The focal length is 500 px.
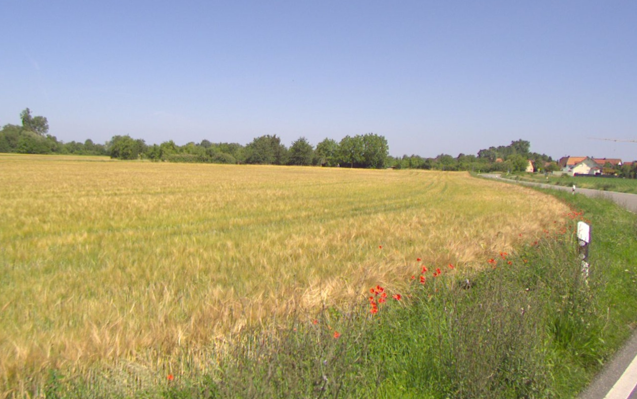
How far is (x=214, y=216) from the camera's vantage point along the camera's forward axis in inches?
607

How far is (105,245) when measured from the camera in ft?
30.6

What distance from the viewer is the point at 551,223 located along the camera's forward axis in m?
13.8

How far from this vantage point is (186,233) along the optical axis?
12.3 m

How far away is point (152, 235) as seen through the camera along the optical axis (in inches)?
456

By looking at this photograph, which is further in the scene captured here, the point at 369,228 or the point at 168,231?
the point at 369,228

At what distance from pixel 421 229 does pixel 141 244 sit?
24.1 ft

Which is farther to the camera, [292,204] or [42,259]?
[292,204]

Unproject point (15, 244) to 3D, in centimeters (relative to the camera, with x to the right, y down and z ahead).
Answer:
(-601, 87, 926)

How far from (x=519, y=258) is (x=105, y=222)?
9.72 m

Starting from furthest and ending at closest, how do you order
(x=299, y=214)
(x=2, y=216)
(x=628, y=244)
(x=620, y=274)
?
(x=299, y=214) > (x=2, y=216) > (x=628, y=244) > (x=620, y=274)

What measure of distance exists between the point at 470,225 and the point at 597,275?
22.6ft

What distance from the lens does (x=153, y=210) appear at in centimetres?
1546

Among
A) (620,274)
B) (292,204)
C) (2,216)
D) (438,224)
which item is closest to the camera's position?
(620,274)

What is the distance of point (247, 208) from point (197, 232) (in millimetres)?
4834

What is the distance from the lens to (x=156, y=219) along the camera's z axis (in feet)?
46.0

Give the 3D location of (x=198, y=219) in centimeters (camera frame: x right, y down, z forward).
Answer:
(-357, 56, 1459)

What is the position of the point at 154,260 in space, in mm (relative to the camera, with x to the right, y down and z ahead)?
(-2706, 969, 8021)

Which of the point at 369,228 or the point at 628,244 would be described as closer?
the point at 628,244

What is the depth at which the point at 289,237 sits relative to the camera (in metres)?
10.8

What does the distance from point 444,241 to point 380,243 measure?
1.27 m

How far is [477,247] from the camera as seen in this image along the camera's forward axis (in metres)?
9.93

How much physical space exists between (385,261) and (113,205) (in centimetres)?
1062
